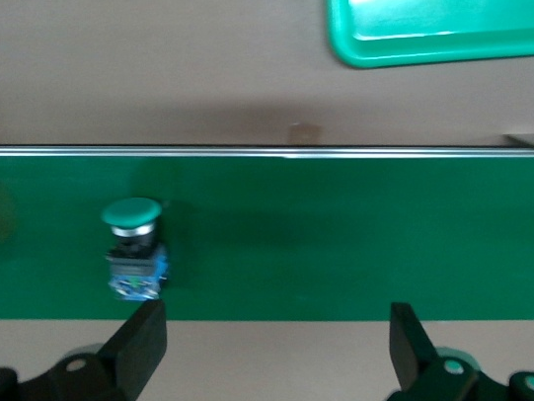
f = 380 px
> real length of the green-capped button located at (x=129, y=213)?
[1] 13.4 cm
[2] 6.2 cm
[3] 4.2 cm
[4] 9.1 cm
[3] 4.2 cm
> Compute the depth of the green-capped button located at (x=129, y=213) in camera coordinates.
[1] 28.3 cm
[2] 59.5 cm
[1] 28.3 cm
